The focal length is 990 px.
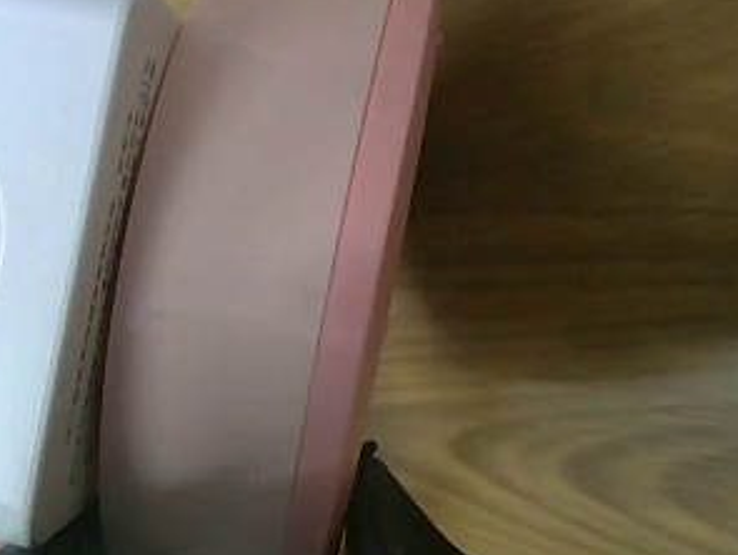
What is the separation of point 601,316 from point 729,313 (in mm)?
23

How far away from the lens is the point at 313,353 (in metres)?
0.10

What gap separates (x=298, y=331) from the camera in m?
0.10

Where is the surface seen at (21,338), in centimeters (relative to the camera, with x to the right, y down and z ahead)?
(-3.5, 0.6, 9.7)

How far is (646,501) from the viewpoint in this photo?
177 mm

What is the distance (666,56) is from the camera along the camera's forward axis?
0.15 meters

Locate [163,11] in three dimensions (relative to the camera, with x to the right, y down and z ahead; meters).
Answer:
(-0.022, -0.028, 0.106)

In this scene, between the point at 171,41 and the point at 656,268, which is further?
the point at 656,268

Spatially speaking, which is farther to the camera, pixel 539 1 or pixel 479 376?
pixel 479 376

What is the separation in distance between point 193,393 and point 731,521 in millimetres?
101

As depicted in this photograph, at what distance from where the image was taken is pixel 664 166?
0.15m

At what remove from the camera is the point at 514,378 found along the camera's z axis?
0.19 meters

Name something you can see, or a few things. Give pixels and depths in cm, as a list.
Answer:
- pink socket [243, 271]: 10.4 cm

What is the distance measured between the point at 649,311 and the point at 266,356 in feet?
0.27

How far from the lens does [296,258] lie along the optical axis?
10.4cm

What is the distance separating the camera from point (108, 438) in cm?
10.8

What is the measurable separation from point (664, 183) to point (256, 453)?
0.08 metres

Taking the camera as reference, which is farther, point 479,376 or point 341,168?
point 479,376
